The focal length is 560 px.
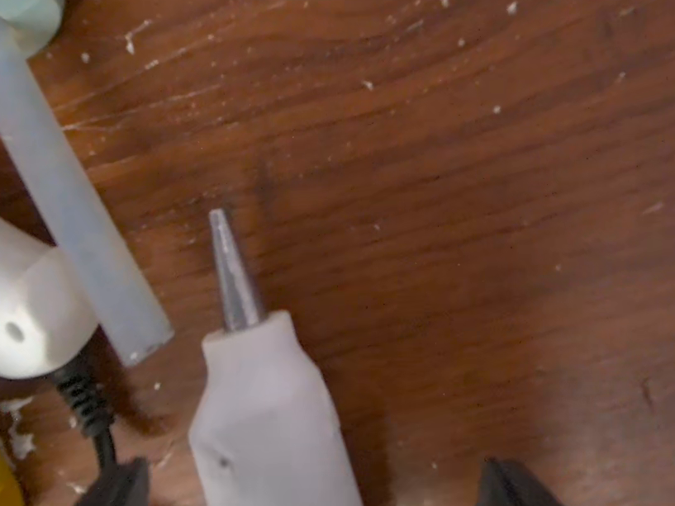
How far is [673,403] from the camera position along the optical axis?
12.3 centimetres

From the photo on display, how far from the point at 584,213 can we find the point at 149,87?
4.07 inches

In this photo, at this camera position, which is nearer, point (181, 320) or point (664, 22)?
point (664, 22)

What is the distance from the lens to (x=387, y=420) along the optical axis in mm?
131

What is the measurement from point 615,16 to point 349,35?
2.19 inches

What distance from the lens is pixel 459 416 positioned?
129mm

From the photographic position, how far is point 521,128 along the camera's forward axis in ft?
0.400

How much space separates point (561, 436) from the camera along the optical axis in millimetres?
126

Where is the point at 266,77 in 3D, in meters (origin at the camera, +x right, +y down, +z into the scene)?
(-0.017, -0.039, 0.128)

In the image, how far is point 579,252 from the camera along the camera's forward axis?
12.3cm

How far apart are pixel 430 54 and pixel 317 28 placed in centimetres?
2.6

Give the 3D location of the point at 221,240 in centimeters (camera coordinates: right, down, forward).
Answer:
(-2.7, -0.3, 12.6)

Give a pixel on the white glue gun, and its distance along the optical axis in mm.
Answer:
[271, 420], 117 mm

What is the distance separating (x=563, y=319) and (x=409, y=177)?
0.042 m

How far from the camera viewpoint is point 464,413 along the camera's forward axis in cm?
12.9

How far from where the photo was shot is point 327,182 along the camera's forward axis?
0.421ft
